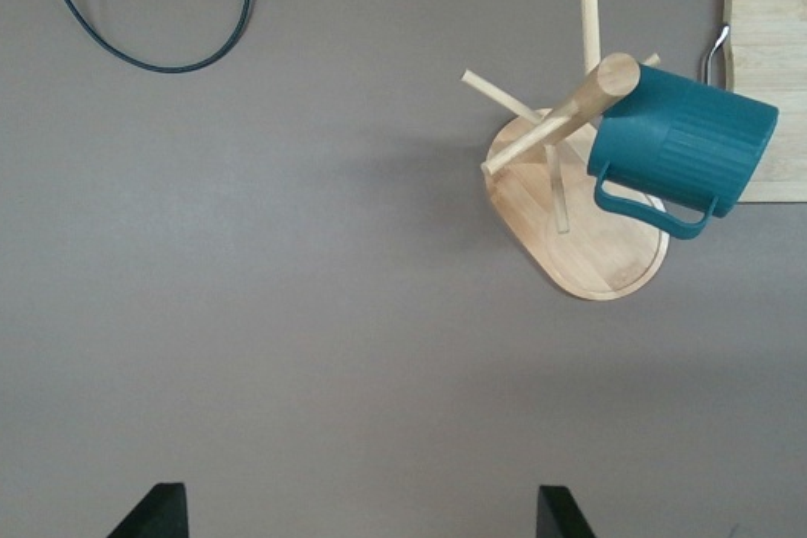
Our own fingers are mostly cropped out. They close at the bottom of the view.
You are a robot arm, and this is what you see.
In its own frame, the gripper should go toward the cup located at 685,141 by 19 centimeters to the right and 14 centimeters up.
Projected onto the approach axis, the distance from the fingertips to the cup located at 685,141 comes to 21 centimeters.
